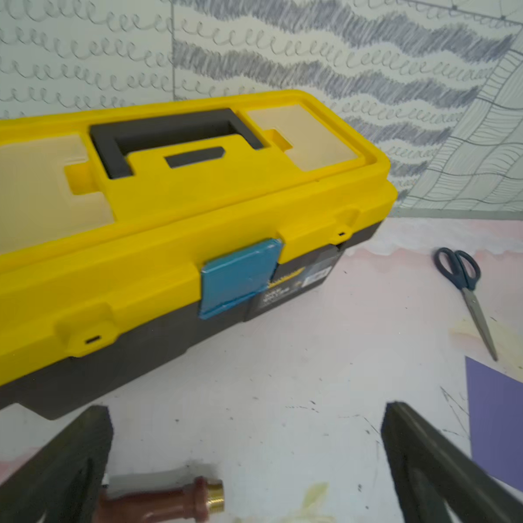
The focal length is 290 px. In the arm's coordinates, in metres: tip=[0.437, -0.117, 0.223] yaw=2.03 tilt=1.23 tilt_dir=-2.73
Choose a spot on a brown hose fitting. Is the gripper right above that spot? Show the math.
Brown hose fitting: at (189, 502)
Spot straight below the gripper: (214, 495)
Error right in the picture ≈ -0.018 m
Error up in the picture ≈ -0.003 m
Picture right, in the arm's axes = (cos(yaw), sin(yaw)) = (cos(2.03), sin(2.03)) = (-0.443, 0.896)
Picture up, in the arm's axes = (-sin(yaw), cos(yaw)) = (-0.896, -0.443)
Move = error right × picture right + error up × picture up = -0.018 × (-0.443, 0.896) + (-0.003) × (-0.896, -0.443) = (0.011, -0.015) m
Goal = tip + move = (0.437, -0.117) + (0.011, -0.015) = (0.448, -0.132) m
Length of the move = √(0.011² + (-0.015)²) = 0.019 m
Lined up (within 0.02 m)? 0.019 < 0.02, so yes
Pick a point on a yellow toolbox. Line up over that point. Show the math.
Yellow toolbox: at (108, 233)
Spot straight below the gripper: (214, 495)
Error right in the picture ≈ -0.076 m
Error up in the picture ≈ 0.096 m
Picture right, in the arm's axes = (cos(yaw), sin(yaw)) = (cos(2.03), sin(2.03)) = (-0.443, 0.896)
Picture up, in the arm's axes = (-sin(yaw), cos(yaw)) = (-0.896, -0.443)
Move = error right × picture right + error up × picture up = -0.076 × (-0.443, 0.896) + 0.096 × (-0.896, -0.443) = (-0.052, -0.111) m
Goal = tip + move = (0.437, -0.117) + (-0.052, -0.111) = (0.385, -0.228) m
Length of the move = √((-0.052)² + (-0.111)²) = 0.123 m
Already lined up (within 0.02 m)? 0.123 ≥ 0.02, so no
